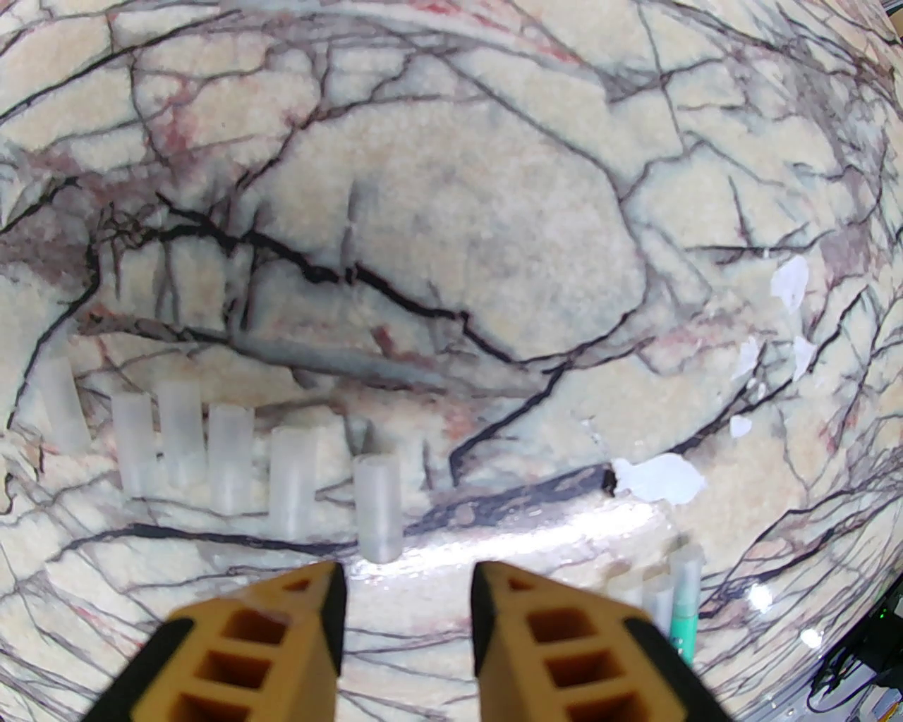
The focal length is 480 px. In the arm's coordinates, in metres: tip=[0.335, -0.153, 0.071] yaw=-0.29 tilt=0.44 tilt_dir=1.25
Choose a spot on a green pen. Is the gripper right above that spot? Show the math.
Green pen: pixel (685, 563)
Going straight down, the gripper lands at: (382, 477)
Error right in the image ≈ 0.127 m
Error up in the image ≈ -0.047 m
Image right, in the arm's axes = (cos(yaw), sin(yaw)) = (cos(-0.29), sin(-0.29)) = (0.958, -0.286)
Image up, in the arm's axes = (-sin(yaw), cos(yaw)) = (0.286, 0.958)
Move = error right · image right + error up · image up = 0.127 · (0.958, -0.286) + (-0.047) · (0.286, 0.958) = (0.108, -0.081) m
New position = tip + move = (0.335, -0.153) + (0.108, -0.081) = (0.443, -0.234) m
Distance to move = √(0.108² + (-0.081)²) = 0.135 m
Lined up (within 0.02 m)? 0.135 ≥ 0.02, so no
